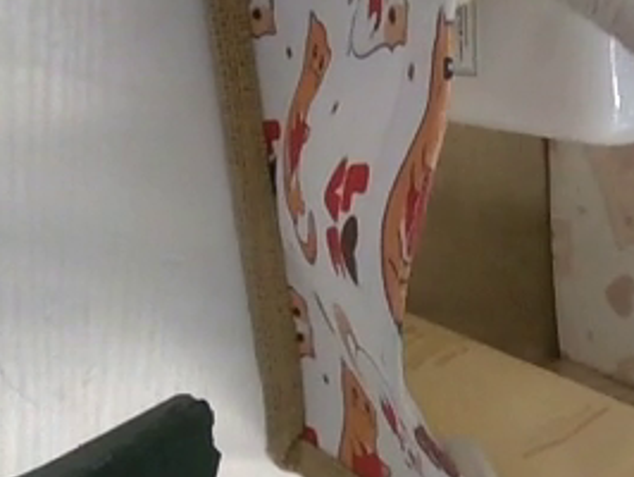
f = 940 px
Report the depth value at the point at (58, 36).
28.7 cm
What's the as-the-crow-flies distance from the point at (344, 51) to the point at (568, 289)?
16.8 cm
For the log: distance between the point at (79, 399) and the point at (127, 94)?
9.6 cm
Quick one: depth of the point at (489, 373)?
27.3 cm
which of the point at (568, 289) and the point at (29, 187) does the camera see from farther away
the point at (568, 289)
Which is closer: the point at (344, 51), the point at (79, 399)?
the point at (344, 51)
